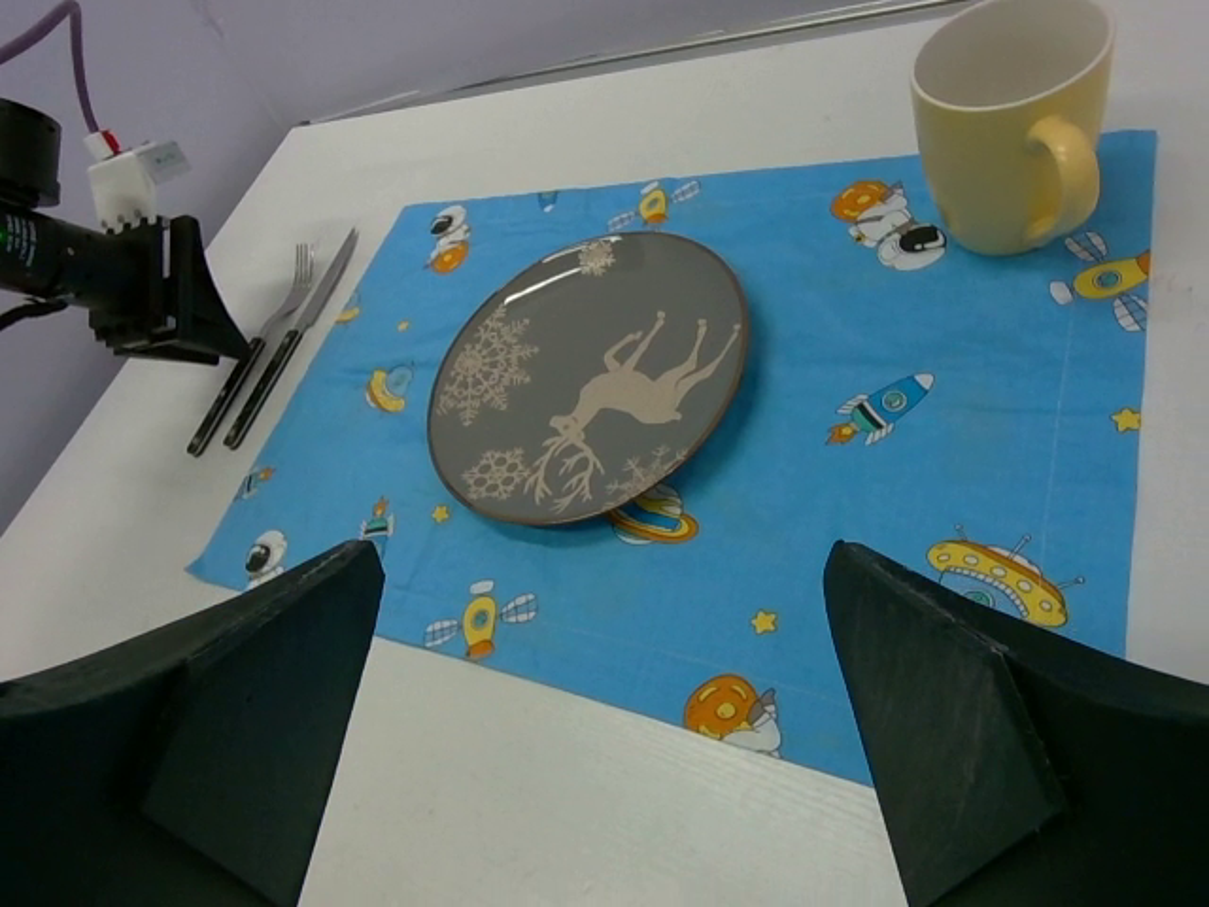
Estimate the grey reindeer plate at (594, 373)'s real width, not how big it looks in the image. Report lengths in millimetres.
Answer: 208 mm or so.
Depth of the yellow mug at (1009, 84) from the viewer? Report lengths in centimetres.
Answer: Somewhere near 35.2 cm.
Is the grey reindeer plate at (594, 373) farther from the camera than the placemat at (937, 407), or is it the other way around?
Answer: My answer is the grey reindeer plate.
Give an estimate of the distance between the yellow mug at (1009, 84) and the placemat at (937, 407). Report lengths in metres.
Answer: Just about 0.158 m.
